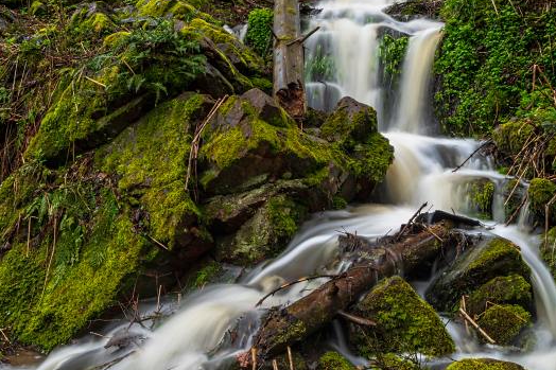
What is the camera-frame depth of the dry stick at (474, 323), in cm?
428.3
